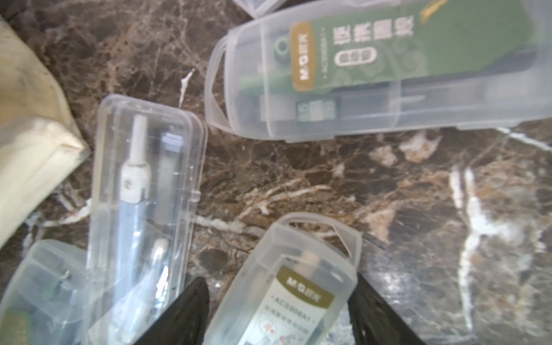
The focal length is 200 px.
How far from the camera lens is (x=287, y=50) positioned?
0.237 feet

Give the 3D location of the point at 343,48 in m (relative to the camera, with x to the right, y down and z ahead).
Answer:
(0.023, -0.039, 0.068)

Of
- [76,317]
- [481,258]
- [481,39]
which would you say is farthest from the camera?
[76,317]

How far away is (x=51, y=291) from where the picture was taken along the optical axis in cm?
10.7

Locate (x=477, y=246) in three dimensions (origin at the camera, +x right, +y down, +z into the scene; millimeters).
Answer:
(87, 30, 86)

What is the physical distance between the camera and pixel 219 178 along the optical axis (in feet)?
0.327

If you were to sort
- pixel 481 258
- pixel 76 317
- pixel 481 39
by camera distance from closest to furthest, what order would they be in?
pixel 481 39 → pixel 481 258 → pixel 76 317

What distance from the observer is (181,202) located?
9.4 cm

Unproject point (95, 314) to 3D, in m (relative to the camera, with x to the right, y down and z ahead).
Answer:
(-0.097, 0.071, 0.108)

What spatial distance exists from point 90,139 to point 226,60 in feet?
0.296

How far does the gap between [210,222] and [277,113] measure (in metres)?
0.062

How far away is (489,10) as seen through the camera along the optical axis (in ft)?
0.203

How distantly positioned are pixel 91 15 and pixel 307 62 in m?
0.113

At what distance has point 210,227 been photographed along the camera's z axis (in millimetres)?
103

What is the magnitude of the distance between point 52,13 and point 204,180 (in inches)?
4.41

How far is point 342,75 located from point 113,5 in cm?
11.5

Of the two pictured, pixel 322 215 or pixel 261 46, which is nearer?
pixel 261 46

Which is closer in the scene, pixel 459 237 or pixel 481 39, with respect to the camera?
pixel 481 39

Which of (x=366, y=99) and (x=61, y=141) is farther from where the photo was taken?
(x=61, y=141)

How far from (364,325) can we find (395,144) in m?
0.069

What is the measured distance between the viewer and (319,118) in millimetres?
76

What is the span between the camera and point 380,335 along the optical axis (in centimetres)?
6.5

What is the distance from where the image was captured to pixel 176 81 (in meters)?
0.097
